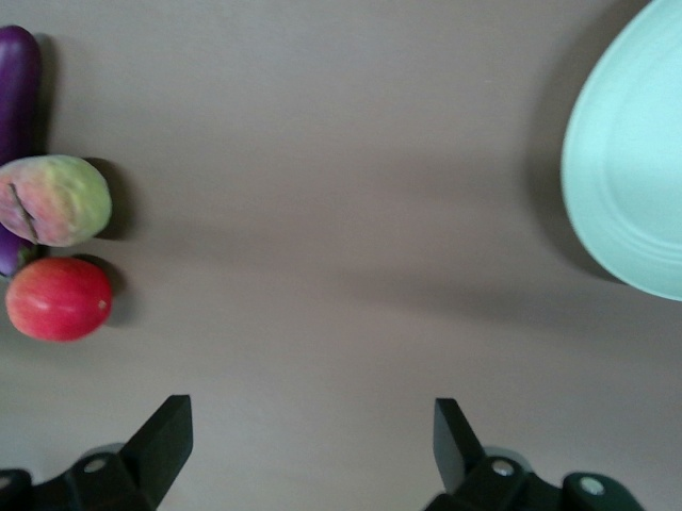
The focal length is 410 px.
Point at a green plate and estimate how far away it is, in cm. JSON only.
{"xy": [629, 181], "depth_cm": 29.0}
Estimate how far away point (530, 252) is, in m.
0.33
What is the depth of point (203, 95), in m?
0.32
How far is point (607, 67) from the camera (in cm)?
25.4
